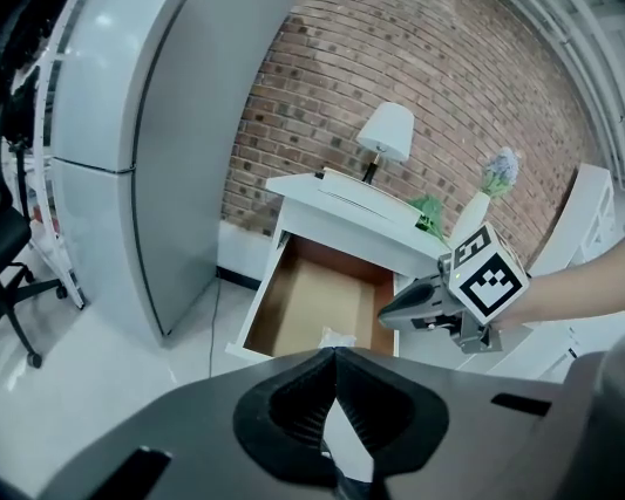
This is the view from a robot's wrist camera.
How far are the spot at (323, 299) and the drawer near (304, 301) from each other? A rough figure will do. About 5 centimetres
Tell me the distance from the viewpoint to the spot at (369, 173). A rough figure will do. About 67 centimetres
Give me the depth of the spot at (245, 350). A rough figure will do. About 20 centimetres
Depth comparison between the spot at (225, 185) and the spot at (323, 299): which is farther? The spot at (225, 185)
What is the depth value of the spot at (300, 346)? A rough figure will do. About 36 centimetres
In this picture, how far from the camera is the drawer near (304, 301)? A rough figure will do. About 42 centimetres
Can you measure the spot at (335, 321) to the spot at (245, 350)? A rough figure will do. About 26 centimetres
